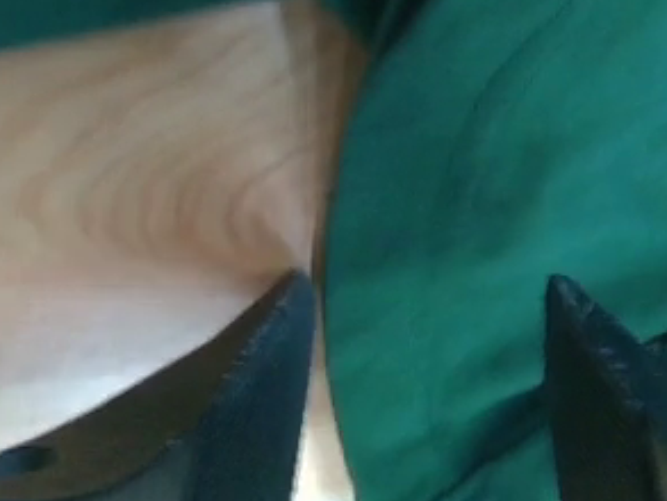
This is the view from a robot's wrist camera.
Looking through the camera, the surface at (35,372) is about 5.5 in away.
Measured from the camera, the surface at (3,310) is 5.2 in away.
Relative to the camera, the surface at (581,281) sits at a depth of 6.6 in.
